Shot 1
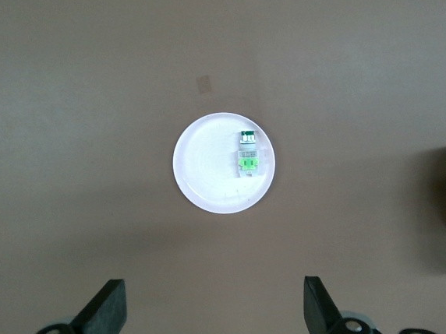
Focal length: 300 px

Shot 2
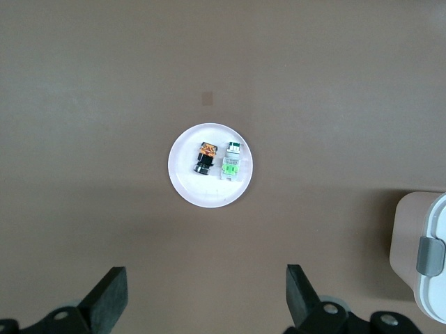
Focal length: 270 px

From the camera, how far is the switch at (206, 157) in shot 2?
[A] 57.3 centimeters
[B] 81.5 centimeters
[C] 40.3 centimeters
A
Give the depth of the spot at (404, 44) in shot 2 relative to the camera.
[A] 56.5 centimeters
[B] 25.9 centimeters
A
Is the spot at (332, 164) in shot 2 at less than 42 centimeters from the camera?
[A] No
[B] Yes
A
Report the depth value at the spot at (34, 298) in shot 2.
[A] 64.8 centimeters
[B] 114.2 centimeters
A
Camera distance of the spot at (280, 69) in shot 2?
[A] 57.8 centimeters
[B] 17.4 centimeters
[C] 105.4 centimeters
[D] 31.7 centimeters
A
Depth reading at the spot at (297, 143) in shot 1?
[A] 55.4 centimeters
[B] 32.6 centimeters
A
